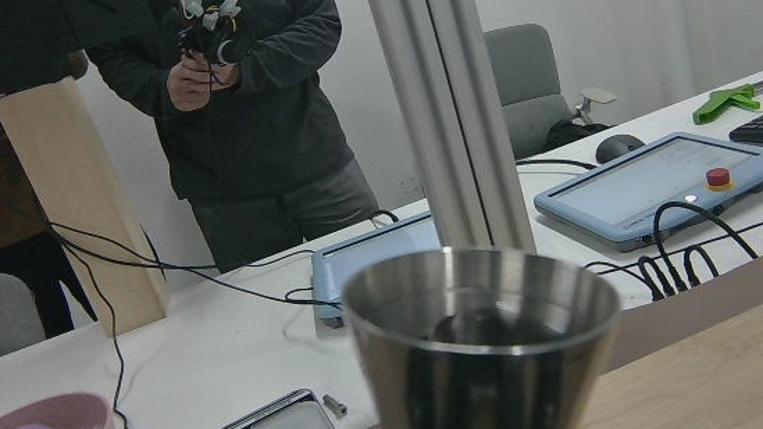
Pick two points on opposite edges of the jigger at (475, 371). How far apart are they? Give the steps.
Real size ≈ 7.2 cm
Edge pixels: (363, 371), (596, 371)
Apparent size = 596 - 363 = 233 px
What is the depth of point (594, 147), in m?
1.22
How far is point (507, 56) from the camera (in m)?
2.09
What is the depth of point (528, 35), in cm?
208.6
